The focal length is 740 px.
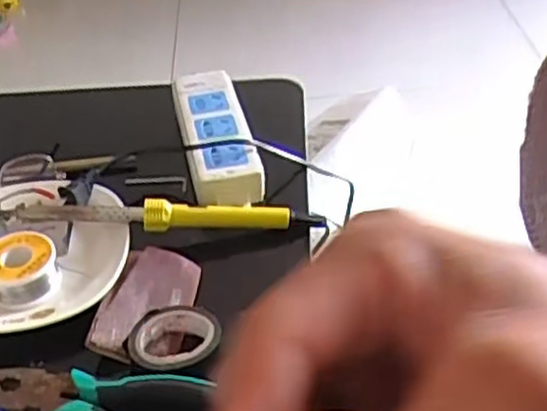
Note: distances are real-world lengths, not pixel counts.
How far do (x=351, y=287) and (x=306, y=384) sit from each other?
1.09 inches

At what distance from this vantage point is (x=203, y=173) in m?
0.581

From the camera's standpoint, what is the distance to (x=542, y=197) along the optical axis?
1.011m

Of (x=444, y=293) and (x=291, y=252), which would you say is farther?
(x=291, y=252)

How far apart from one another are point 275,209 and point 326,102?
1.017 meters

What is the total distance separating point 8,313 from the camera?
19.22 inches

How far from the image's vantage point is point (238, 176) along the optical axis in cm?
58.7

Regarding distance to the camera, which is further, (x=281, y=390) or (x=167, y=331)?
(x=167, y=331)

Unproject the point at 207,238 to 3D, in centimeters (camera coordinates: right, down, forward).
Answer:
(-5.1, 2.5, 57.3)

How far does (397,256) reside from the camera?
0.638 ft

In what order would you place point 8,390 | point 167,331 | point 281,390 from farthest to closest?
1. point 167,331
2. point 8,390
3. point 281,390

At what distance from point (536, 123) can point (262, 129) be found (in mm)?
425

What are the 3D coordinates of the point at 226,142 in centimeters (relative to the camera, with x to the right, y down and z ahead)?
(-3.8, -5.1, 60.4)

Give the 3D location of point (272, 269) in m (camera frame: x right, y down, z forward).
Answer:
(-0.001, 0.051, 0.590)

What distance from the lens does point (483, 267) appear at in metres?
0.195

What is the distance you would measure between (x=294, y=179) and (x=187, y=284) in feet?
0.547

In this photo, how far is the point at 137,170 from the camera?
63.2 cm

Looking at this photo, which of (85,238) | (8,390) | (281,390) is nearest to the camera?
(281,390)

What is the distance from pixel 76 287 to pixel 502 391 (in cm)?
40.1

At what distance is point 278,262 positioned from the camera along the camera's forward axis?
1.939 ft

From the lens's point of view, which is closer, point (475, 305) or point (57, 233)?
point (475, 305)

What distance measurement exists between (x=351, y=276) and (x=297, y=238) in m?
0.392

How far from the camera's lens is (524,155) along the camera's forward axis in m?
1.050
